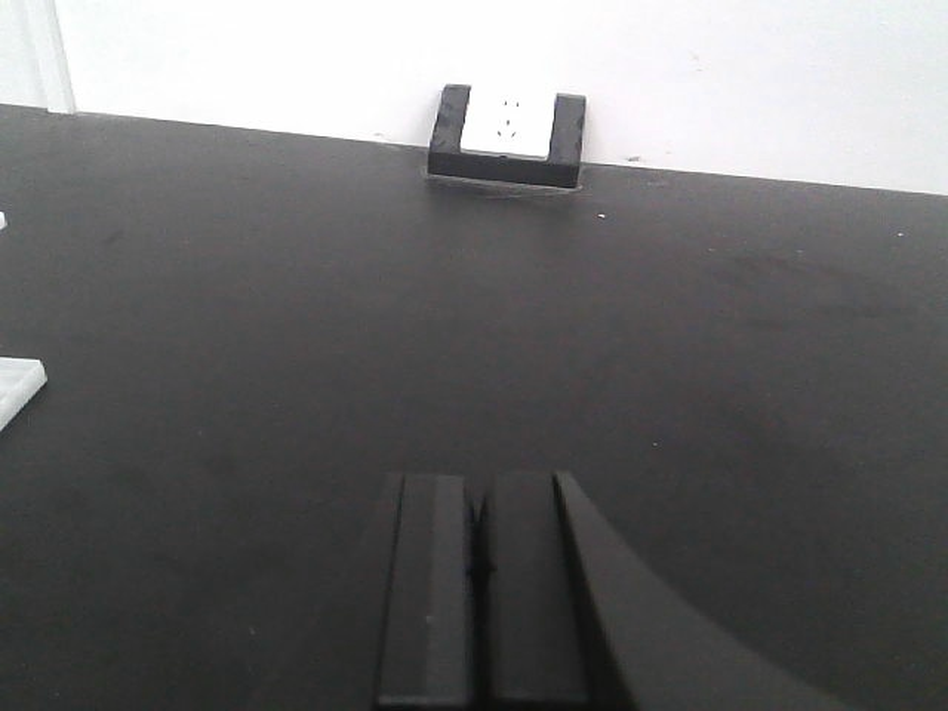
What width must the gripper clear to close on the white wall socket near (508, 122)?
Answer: My estimate is 3.3 inches.
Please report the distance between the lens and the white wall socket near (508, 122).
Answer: I'd say 28.0 inches.
